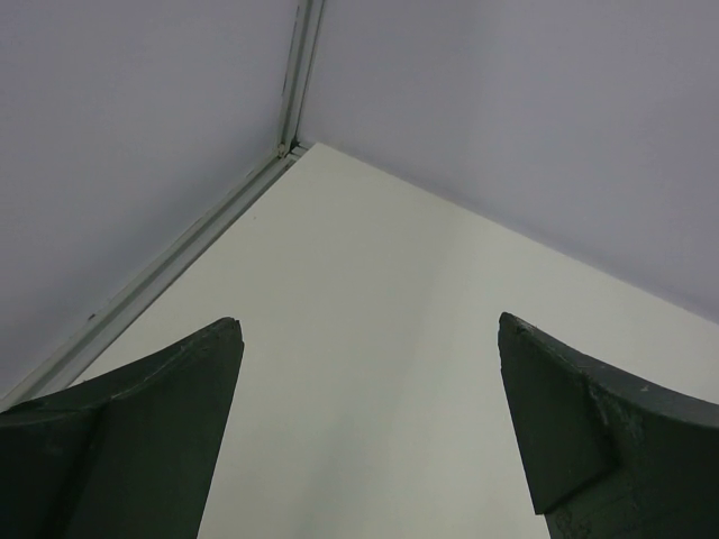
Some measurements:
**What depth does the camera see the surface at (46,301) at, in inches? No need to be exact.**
About 16 inches.

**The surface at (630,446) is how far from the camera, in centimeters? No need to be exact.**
About 7 centimeters.

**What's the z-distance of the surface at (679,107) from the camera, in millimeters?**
About 585 millimeters.

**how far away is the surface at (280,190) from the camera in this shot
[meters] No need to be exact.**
About 0.64 meters.

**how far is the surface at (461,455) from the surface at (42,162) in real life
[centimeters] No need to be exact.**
About 44 centimeters.

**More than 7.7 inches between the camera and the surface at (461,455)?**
Yes.

